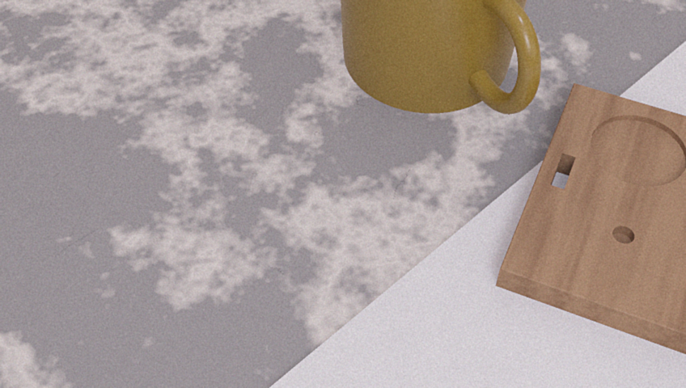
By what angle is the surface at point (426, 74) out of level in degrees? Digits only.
88

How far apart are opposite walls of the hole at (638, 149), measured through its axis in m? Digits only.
0.04

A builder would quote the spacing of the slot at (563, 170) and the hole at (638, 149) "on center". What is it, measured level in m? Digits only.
0.04

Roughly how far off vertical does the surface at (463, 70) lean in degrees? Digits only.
2

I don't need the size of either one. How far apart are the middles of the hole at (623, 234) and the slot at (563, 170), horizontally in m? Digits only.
0.04

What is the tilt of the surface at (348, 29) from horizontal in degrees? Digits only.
88

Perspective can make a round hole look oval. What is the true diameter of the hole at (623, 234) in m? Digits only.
0.01

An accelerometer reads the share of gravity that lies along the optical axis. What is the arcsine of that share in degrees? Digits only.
51

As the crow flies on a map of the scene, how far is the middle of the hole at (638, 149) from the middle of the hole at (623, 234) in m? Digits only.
0.05

